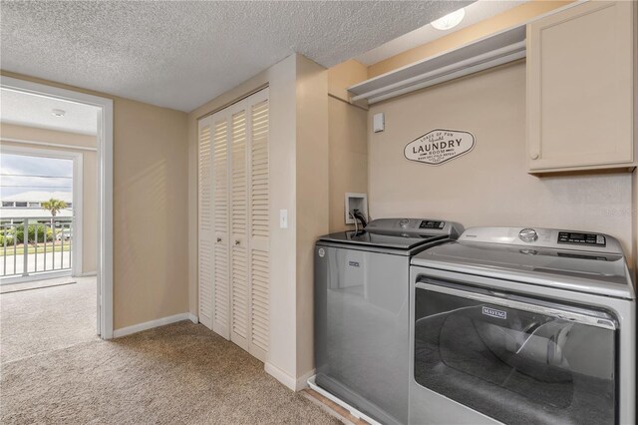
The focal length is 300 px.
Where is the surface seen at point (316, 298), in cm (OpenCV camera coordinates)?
(-2, 59, 206)

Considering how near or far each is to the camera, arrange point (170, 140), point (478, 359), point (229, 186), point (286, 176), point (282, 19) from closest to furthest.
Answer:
point (478, 359), point (282, 19), point (286, 176), point (229, 186), point (170, 140)

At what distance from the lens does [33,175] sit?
4781 mm

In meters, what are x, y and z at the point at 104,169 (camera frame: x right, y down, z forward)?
(-1.93, -0.39, 2.69)

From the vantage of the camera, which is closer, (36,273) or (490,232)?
(490,232)

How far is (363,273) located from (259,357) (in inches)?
47.0

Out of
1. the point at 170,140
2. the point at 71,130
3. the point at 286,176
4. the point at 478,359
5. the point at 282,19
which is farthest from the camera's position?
the point at 71,130

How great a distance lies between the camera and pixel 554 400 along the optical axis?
1.13m

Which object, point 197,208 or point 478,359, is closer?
point 478,359

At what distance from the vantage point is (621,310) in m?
1.00

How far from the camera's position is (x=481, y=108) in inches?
75.7

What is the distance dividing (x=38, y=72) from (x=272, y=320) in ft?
8.46

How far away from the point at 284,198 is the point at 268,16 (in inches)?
41.2

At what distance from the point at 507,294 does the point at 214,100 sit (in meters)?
2.73

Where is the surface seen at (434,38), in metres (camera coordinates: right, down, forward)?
(0.85, -1.28, 2.21)

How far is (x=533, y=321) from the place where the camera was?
3.82 feet

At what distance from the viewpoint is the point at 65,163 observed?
495cm

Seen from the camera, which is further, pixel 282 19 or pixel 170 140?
pixel 170 140

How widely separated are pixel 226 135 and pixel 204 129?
486mm

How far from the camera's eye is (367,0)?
1.49 metres

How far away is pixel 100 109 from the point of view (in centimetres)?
270

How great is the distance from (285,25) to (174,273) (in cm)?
260

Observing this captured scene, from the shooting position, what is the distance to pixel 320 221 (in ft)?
6.93
